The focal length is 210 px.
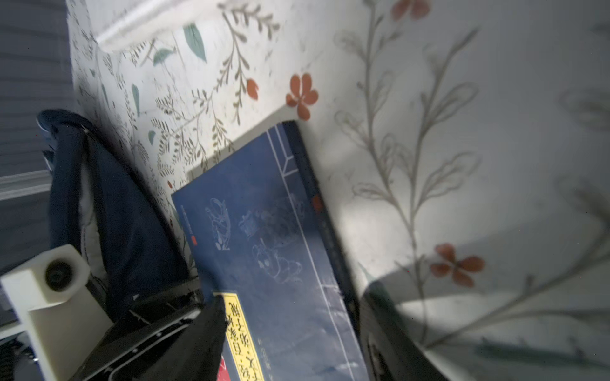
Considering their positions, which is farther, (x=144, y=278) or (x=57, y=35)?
(x=57, y=35)

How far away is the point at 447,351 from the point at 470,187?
0.058 metres

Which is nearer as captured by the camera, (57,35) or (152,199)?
(152,199)

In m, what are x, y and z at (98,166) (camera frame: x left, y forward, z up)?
(0.226, 0.248, 0.021)

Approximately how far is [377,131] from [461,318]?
0.213 ft

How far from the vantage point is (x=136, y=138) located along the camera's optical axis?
0.807 feet

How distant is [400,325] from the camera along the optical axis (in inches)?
2.89

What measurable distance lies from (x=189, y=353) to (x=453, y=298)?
91mm

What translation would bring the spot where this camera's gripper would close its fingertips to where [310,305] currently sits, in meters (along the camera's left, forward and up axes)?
(-0.009, 0.009, -0.004)

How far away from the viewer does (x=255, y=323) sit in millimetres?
135

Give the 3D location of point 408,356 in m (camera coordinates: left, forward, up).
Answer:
(-0.037, 0.068, -0.051)

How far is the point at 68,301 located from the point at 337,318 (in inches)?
8.07

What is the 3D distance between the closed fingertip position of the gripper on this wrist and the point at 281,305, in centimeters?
2.6

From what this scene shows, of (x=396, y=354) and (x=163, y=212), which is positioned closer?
(x=396, y=354)

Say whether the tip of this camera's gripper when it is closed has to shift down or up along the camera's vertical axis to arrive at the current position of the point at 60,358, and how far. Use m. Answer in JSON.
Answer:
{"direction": "down", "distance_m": 0.063}

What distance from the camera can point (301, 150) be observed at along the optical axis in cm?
9.4

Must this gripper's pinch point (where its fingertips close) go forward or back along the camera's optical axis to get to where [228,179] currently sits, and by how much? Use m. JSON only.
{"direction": "forward", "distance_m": 0.027}

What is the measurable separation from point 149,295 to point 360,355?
18.5 centimetres

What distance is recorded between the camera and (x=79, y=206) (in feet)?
0.792

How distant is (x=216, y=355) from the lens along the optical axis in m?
0.090

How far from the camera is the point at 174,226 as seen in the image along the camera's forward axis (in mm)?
238

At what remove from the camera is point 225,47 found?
0.113m

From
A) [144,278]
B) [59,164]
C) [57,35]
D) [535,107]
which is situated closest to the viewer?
[535,107]

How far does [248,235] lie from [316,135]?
65 mm

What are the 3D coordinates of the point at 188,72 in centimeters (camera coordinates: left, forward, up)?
(7.0, 14.2, 7.0)

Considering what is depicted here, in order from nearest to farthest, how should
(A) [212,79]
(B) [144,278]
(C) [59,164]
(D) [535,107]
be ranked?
(D) [535,107]
(A) [212,79]
(B) [144,278]
(C) [59,164]

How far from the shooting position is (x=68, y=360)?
153mm
